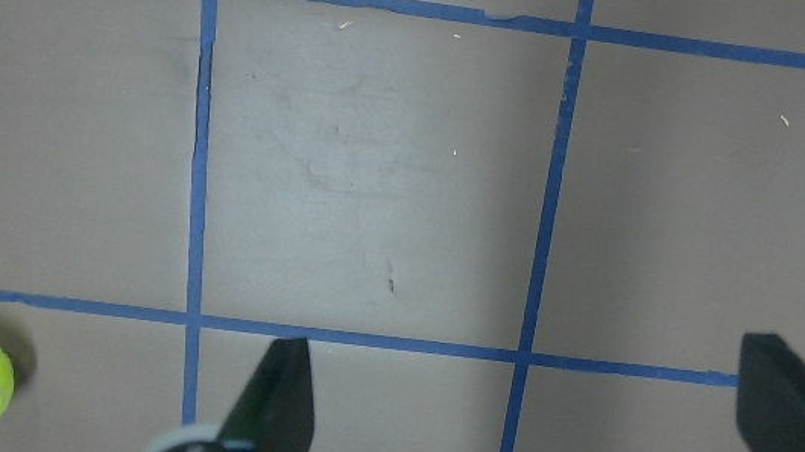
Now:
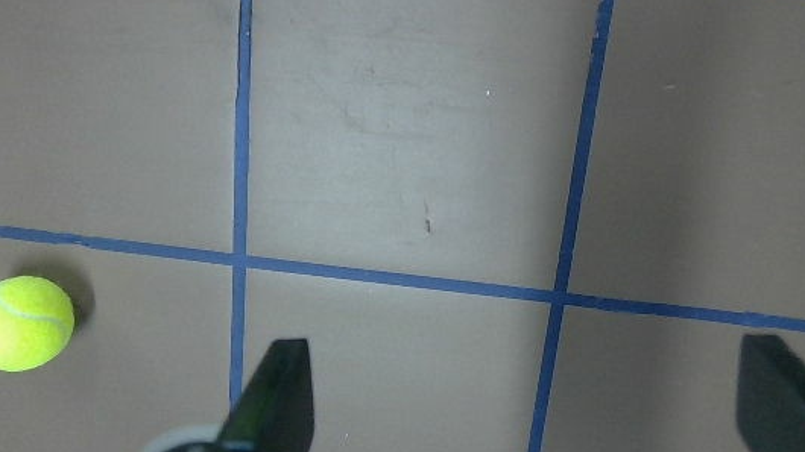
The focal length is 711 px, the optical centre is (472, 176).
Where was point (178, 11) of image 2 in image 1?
[133, 64]
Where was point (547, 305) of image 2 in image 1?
[511, 365]
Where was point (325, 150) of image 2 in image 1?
[286, 208]
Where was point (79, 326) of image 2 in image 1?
[19, 389]
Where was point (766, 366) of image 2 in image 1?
on the gripper
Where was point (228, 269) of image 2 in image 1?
[181, 328]
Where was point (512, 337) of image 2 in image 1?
[475, 397]
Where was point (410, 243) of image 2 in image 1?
[373, 303]
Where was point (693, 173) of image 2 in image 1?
[658, 235]
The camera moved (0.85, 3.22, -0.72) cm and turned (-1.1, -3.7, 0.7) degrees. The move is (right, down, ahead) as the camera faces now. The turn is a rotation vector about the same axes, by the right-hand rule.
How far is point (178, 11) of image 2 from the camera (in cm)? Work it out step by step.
Match in image 1: (133, 64)
Lens distortion: small
Without the rotation = (133, 64) rotated by (1.1, 3.7, -0.7) degrees = (185, 57)
Disparity in y = 57 − 11 = 46 px
Pixels from centre = 57 − 176 = -119 px
Depth = (focal length × move down − pixels from centre × move ahead) ÷ disparity = (711 × 3.22 − (-119) × (-0.72)) ÷ 46 = (2289.42 − 85.68) ÷ 46 = 2203.74 ÷ 46 = 47.9 cm
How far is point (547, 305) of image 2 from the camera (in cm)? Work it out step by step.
Match in image 1: (511, 365)
Lens distortion: small
Without the rotation = (511, 365) rotated by (1.1, 3.7, -0.7) degrees = (559, 351)
Disparity in y = 351 − 305 = 46 px
Pixels from centre = 351 − 176 = 175 px
Depth = (focal length × move down − pixels from centre × move ahead) ÷ disparity = (711 × 3.22 − 175 × (-0.72)) ÷ 46 = (2289.42 − (-126)) ÷ 46 = 2415.42 ÷ 46 = 52.5 cm
